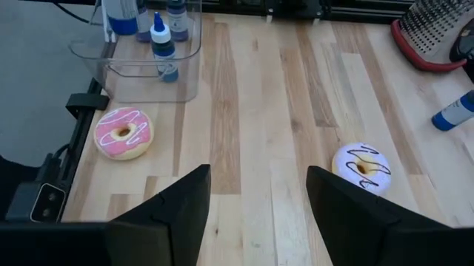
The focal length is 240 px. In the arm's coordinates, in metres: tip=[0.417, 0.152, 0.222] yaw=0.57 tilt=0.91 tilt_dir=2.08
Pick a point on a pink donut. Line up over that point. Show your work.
Pink donut: at (124, 128)
Going straight down, the gripper lands at: (231, 242)
Offset right in the image ≈ -0.164 m
Offset up in the image ≈ 0.152 m
Image right, in the arm's axes = (cos(yaw), sin(yaw)) = (cos(0.57), sin(0.57)) = (0.842, 0.540)
Image up, in the arm's axes = (-sin(yaw), cos(yaw)) = (-0.540, 0.842)
Move = offset right × image right + offset up × image up = -0.164 × (0.842, 0.540) + 0.152 × (-0.540, 0.842) = (-0.220, 0.039) m
Target = tip + move = (0.417, 0.152) + (-0.220, 0.039) = (0.197, 0.191) m
Length of the move = √((-0.220)² + 0.039²) = 0.223 m
Lined up before the move (within 0.02 m)? 0.223 ≥ 0.02, so no
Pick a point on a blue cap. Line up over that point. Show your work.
Blue cap: at (158, 26)
Going straight down, the gripper lands at: (231, 242)
Offset right in the image ≈ -0.114 m
Offset up in the image ≈ 0.267 m
Image right, in the arm's axes = (cos(yaw), sin(yaw)) = (cos(0.57), sin(0.57)) = (0.842, 0.540)
Image up, in the arm's axes = (-sin(yaw), cos(yaw)) = (-0.540, 0.842)
Move = offset right × image right + offset up × image up = -0.114 × (0.842, 0.540) + 0.267 × (-0.540, 0.842) = (-0.240, 0.163) m
Target = tip + move = (0.417, 0.152) + (-0.240, 0.163) = (0.177, 0.315) m
Length of the move = √((-0.240)² + 0.163²) = 0.290 m
Lined up before the move (within 0.02 m)? 0.290 ≥ 0.02, so no
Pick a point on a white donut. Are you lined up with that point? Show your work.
White donut: at (359, 162)
Going straight down, the gripper lands at: (231, 242)
Offset right in the image ≈ 0.184 m
Offset up in the image ≈ 0.106 m
Image right, in the arm's axes = (cos(yaw), sin(yaw)) = (cos(0.57), sin(0.57)) = (0.842, 0.540)
Image up, in the arm's axes = (-sin(yaw), cos(yaw)) = (-0.540, 0.842)
Move = offset right × image right + offset up × image up = 0.184 × (0.842, 0.540) + 0.106 × (-0.540, 0.842) = (0.098, 0.189) m
Target = tip + move = (0.417, 0.152) + (0.098, 0.189) = (0.515, 0.341) m
Length of the move = √(0.098² + 0.189²) = 0.213 m
Lined up (within 0.02 m)? 0.213 ≥ 0.02, so no
